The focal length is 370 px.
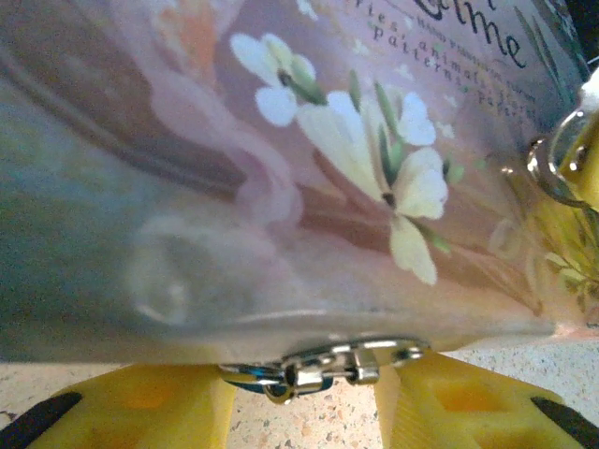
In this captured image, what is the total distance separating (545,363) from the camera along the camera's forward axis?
0.219m

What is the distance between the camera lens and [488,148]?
0.221 feet

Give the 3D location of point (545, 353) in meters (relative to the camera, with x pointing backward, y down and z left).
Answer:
(-0.223, 0.080, -0.152)

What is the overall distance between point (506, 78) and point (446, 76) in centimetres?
2.6

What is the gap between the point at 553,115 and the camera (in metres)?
0.092

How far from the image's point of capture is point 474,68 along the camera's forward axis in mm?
75

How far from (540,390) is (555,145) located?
1.72 inches

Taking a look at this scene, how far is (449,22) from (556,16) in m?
0.077

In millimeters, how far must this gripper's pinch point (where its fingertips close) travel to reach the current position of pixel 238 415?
36

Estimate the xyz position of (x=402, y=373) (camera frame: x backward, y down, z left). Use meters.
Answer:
(-0.071, 0.029, -0.020)

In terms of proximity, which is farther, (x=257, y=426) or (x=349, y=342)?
(x=257, y=426)

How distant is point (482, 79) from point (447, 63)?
11 millimetres

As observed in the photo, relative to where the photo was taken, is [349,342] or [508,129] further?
[508,129]

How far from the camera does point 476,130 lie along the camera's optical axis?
6.7 cm

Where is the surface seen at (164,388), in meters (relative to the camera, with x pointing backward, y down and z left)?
(-0.069, 0.031, 0.026)

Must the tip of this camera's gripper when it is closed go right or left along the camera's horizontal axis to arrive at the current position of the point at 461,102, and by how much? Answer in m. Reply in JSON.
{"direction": "right", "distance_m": 0.029}

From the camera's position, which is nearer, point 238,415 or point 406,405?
point 406,405

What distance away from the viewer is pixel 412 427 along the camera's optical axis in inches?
2.47

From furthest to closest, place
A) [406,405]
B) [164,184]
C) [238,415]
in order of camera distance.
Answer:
[238,415], [406,405], [164,184]

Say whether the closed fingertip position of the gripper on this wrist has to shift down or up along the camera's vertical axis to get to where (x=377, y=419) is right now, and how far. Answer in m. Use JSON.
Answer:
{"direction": "down", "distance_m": 0.040}

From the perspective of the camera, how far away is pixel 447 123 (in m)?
0.062

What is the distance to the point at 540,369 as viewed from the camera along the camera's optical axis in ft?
0.702

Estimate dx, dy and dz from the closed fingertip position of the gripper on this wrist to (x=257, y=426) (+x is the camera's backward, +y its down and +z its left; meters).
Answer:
(-0.019, 0.029, 0.014)

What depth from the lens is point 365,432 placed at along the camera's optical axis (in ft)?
0.438

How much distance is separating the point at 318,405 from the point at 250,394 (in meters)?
0.027

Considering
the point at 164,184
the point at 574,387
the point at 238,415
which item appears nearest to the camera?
the point at 164,184
